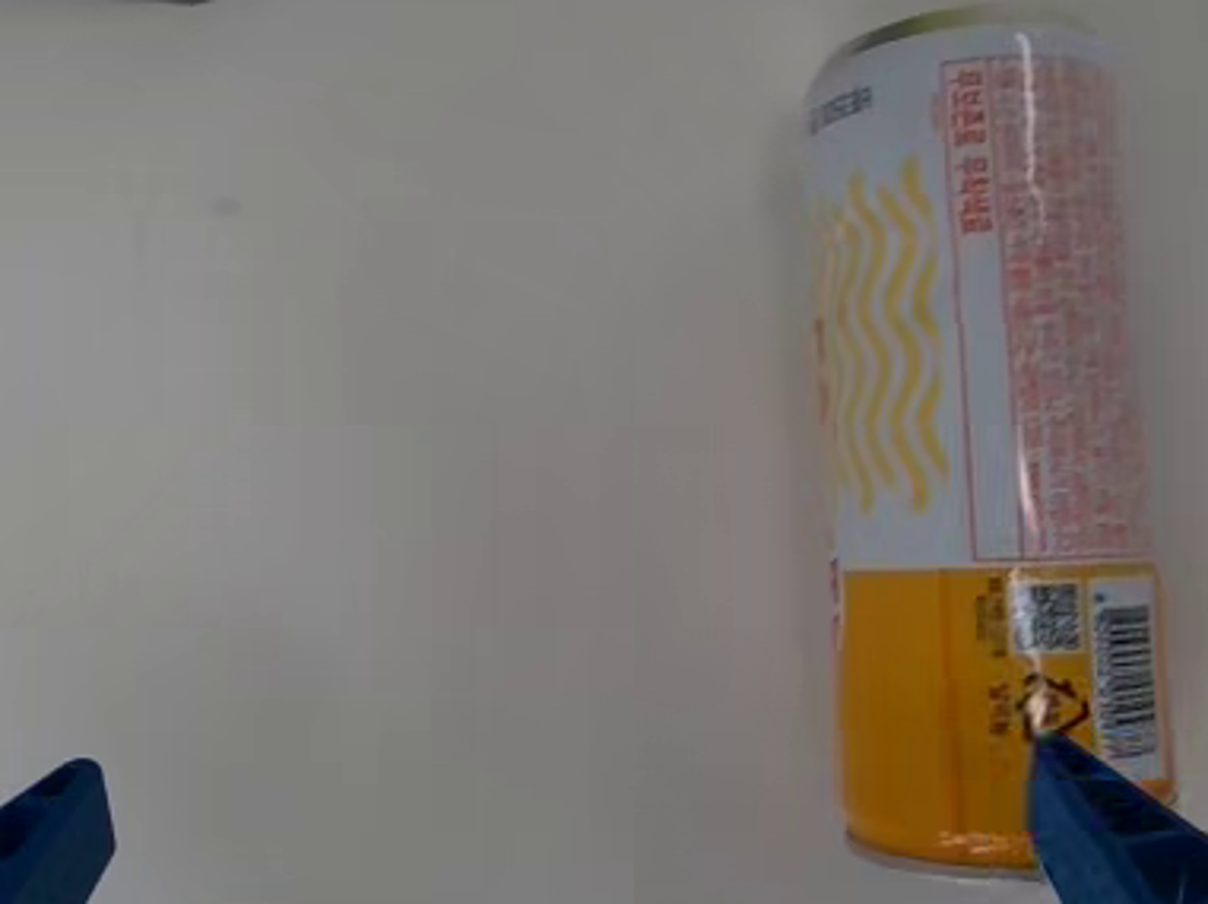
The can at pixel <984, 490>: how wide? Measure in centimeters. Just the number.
4.9
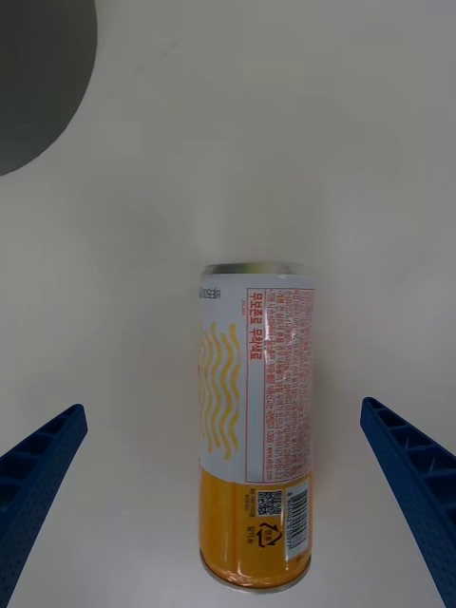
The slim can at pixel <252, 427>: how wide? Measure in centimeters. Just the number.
4.8
